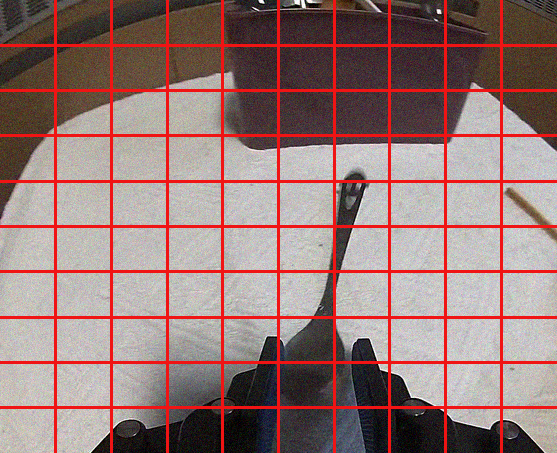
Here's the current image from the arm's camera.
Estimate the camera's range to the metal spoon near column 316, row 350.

From the viewpoint of this photo, the metal spoon near column 316, row 350 is 12.7 centimetres away.

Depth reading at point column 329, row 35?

The distance from the camera to point column 329, row 35 is 16.8 centimetres.

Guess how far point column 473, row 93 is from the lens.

From the lens, point column 473, row 93 is about 31.7 centimetres away.

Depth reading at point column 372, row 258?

From the viewpoint of this photo, point column 372, row 258 is 15.8 centimetres away.

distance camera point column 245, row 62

From the lens, point column 245, row 62 is about 18.1 centimetres away.

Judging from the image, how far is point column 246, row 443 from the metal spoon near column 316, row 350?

Taking depth into account, point column 246, row 443 and the metal spoon near column 316, row 350 are 6.9 centimetres apart.

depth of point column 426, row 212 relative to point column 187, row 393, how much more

From the camera, point column 426, row 212 is more distant than point column 187, row 393 by 6.3 centimetres.

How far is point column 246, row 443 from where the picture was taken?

Measured from the camera, point column 246, row 443 is 6.2 centimetres away.

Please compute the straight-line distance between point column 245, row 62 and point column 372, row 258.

Point column 245, row 62 and point column 372, row 258 sit about 14.2 centimetres from each other.

